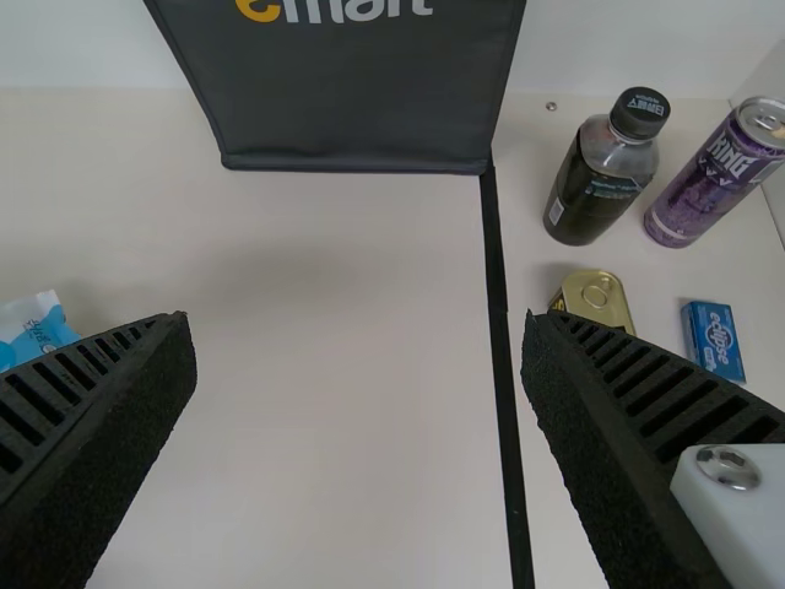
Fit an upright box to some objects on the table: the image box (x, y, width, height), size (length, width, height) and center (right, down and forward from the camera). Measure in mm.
- dark plastic bottle: [543, 87, 128, 158]; [64, 55, 163]; [186, -101, 439] mm

